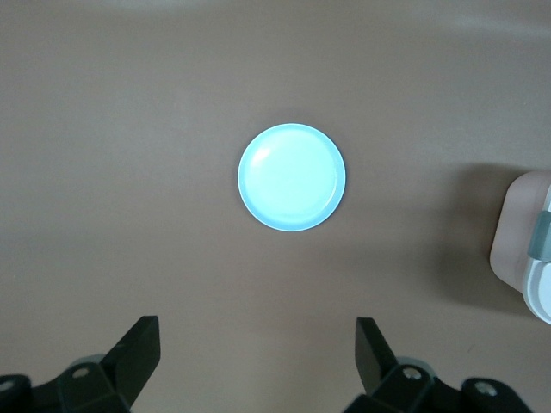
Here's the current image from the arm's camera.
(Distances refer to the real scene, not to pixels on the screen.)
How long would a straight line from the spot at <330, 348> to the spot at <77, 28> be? 74.1 centimeters.
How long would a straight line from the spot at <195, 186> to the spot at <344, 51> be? 35.0 centimeters.
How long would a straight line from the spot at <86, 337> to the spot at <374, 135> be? 67.2 centimeters.
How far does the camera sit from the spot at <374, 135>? 57.9 centimeters.
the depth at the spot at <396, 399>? 9.1 centimeters.
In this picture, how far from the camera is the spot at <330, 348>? 63.0 centimeters.
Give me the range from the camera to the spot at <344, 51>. 56.5 centimeters.
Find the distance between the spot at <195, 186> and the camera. 60.7 centimeters.
